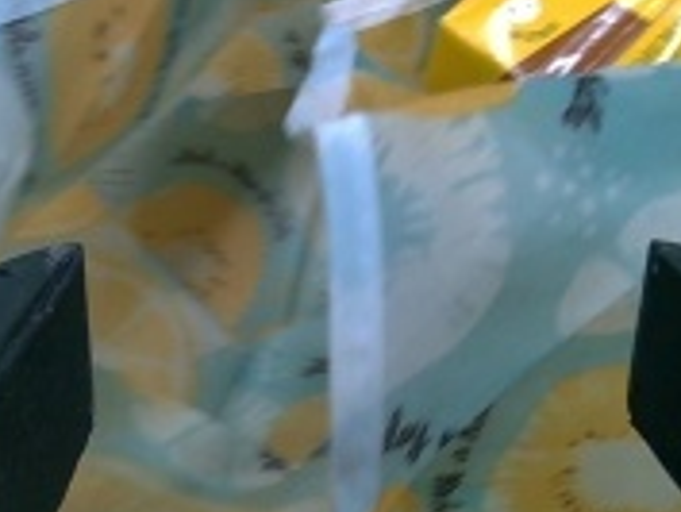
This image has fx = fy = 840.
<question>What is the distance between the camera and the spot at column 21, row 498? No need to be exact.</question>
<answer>Roughly 0.08 metres from the viewpoint.</answer>
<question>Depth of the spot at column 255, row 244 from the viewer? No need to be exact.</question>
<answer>0.24 metres, roughly.</answer>
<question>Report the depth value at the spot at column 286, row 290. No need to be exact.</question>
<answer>Estimated at 0.24 metres.</answer>
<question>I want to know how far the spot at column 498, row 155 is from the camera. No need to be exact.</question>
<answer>The camera is 0.13 metres from the spot at column 498, row 155.</answer>
